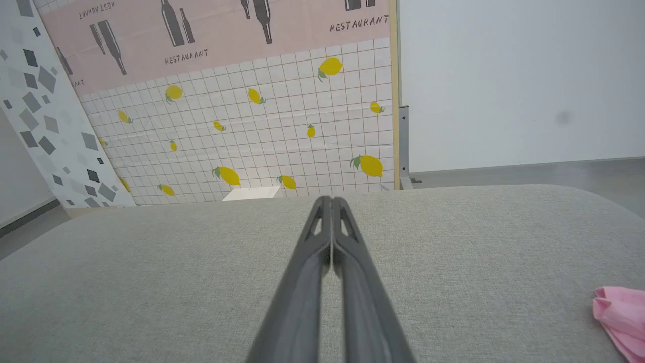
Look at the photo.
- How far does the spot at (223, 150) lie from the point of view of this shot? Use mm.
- 992 mm
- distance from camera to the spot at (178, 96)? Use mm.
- 916 mm
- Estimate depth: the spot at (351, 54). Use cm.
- 76.1 cm
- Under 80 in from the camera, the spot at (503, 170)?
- Yes
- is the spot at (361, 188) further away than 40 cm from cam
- Yes
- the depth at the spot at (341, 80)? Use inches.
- 31.4 in
